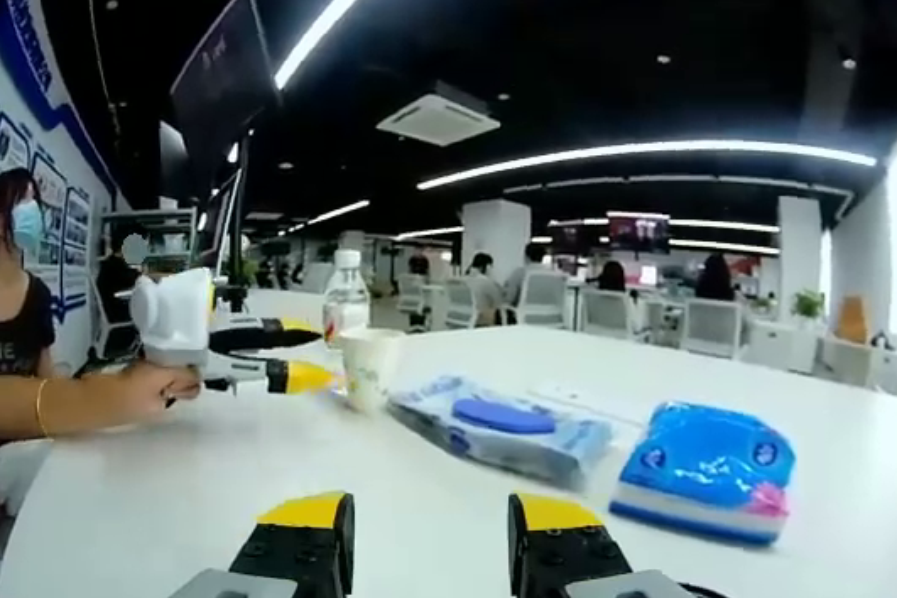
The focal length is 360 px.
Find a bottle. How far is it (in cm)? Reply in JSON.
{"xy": [345, 293], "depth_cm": 43.5}
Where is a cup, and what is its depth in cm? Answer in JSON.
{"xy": [370, 348], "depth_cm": 39.6}
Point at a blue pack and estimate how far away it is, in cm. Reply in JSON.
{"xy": [708, 470], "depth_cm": 16.3}
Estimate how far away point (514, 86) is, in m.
2.647
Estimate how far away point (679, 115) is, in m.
2.385
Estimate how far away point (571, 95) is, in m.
2.615
